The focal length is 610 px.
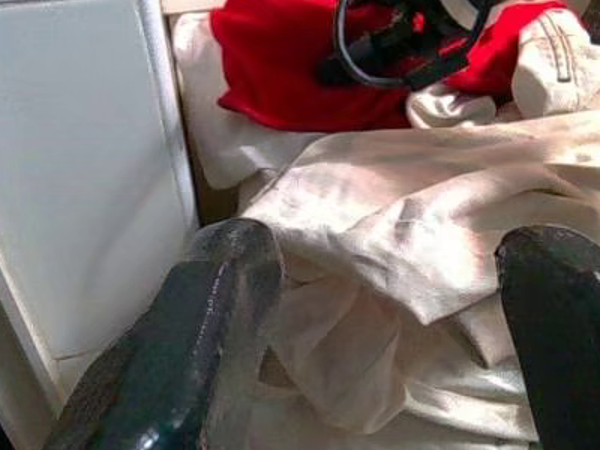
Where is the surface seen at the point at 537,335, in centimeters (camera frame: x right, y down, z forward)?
(3.4, 1.6, 8.6)

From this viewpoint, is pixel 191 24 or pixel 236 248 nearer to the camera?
pixel 236 248

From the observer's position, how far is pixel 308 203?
0.994ft

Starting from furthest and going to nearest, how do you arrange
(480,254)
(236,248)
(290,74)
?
(290,74) > (480,254) > (236,248)

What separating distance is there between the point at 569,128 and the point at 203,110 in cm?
23.6

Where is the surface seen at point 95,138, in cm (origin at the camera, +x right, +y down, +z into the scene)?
(-12.7, -5.4, 38.2)

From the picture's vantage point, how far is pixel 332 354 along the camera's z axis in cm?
33.7

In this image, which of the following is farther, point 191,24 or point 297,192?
point 191,24

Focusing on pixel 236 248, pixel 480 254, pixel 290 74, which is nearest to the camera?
pixel 236 248

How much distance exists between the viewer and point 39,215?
401 millimetres

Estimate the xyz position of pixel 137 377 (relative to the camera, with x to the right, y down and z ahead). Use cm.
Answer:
(-1.6, 1.5, 6.3)

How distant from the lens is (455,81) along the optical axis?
1.337ft

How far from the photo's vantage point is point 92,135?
38.0 cm

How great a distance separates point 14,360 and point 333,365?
257 mm

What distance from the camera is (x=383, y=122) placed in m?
0.406

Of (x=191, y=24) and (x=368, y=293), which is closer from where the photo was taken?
(x=368, y=293)

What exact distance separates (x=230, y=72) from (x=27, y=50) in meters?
0.128

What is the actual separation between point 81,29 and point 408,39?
0.636ft

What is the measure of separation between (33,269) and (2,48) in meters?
0.156

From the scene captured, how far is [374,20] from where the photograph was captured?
40.1cm

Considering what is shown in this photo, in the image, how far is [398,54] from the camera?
15.17 inches

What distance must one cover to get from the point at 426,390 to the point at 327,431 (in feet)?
0.249

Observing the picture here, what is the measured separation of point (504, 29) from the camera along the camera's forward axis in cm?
40.2
